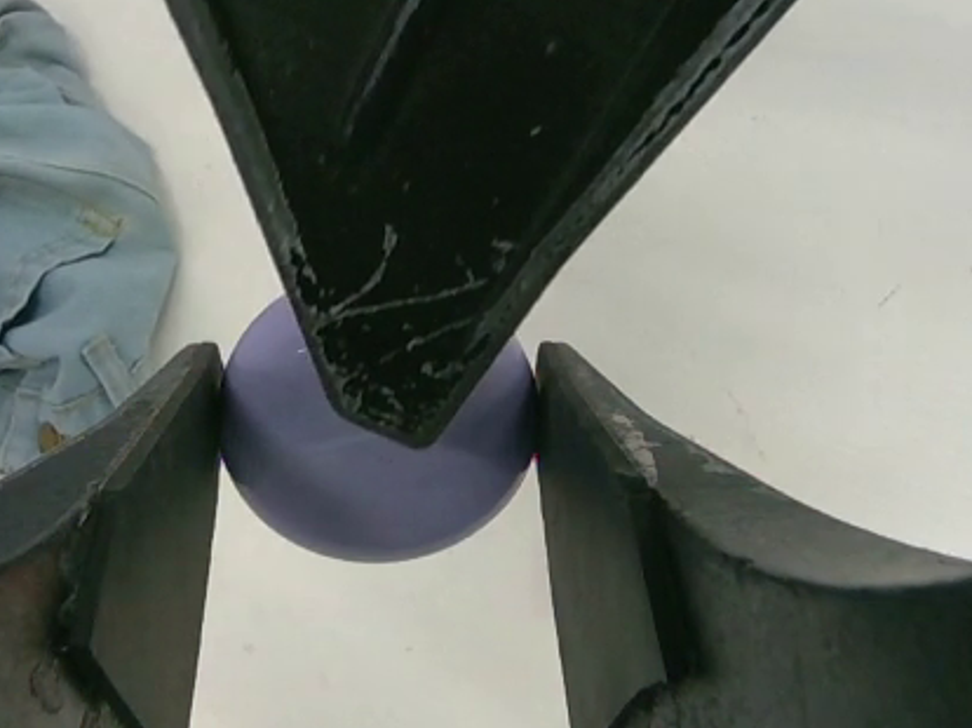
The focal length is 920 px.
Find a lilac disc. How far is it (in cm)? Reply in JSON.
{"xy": [386, 506], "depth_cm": 13.4}
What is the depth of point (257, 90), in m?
0.08
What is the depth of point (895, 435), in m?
0.33
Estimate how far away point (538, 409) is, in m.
0.14
